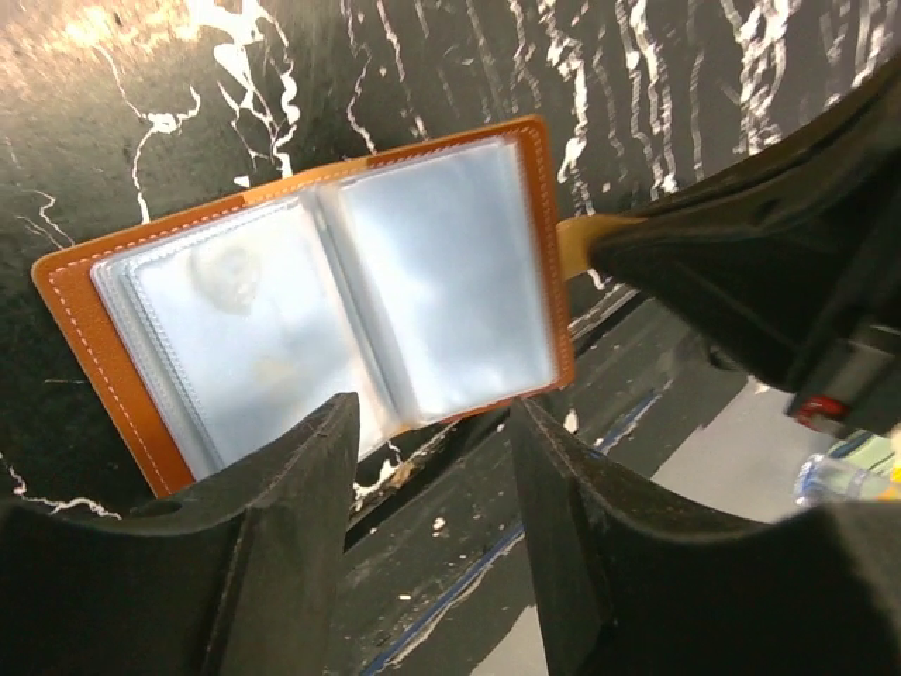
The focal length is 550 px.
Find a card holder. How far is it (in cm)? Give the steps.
Pixel: (392, 278)
Edges: (95, 389), (554, 244)
Size in pixels = √((554 − 95)² + (389 − 244)²) = 481 px
Real size ≈ 14.7 cm
Distance from the camera = focal length × real size ÷ size in pixels = 550 × 14.7 ÷ 481 = 16.8 cm
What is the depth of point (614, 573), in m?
0.063
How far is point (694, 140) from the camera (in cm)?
30.4
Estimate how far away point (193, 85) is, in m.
0.153
